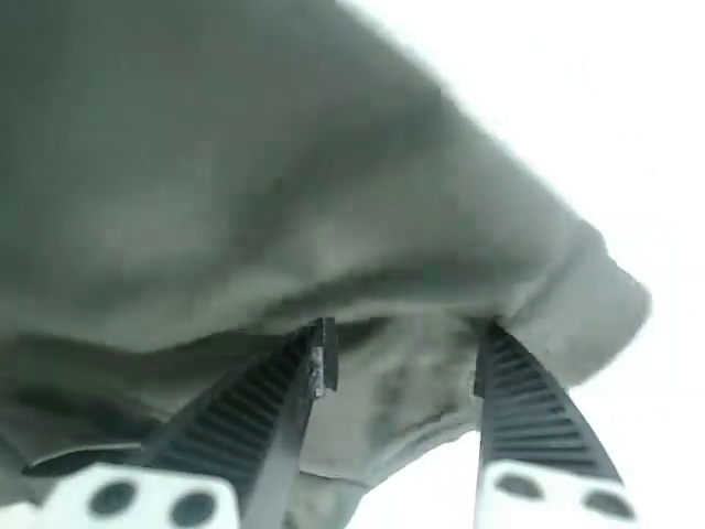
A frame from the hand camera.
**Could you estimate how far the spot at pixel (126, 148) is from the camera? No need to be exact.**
The depth is 11 cm.

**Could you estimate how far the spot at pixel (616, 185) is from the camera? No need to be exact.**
The depth is 13 cm.

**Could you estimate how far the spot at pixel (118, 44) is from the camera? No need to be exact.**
The depth is 10 cm.

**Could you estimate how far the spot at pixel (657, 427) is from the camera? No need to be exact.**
The depth is 16 cm.

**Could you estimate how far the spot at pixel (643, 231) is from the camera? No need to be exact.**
The depth is 13 cm.

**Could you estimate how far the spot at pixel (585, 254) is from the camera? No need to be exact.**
The depth is 13 cm.

